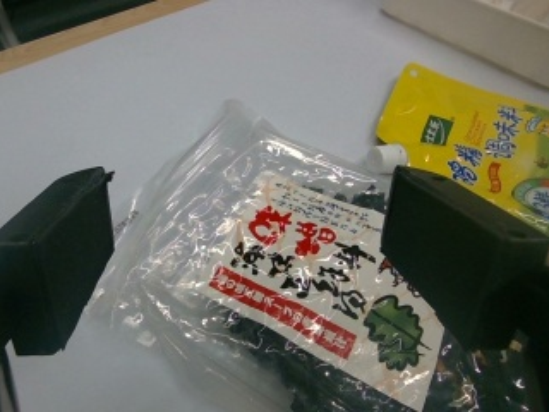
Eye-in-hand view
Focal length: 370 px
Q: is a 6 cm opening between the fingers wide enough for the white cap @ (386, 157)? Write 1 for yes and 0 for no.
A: 1
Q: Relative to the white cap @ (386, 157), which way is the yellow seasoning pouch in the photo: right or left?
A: right
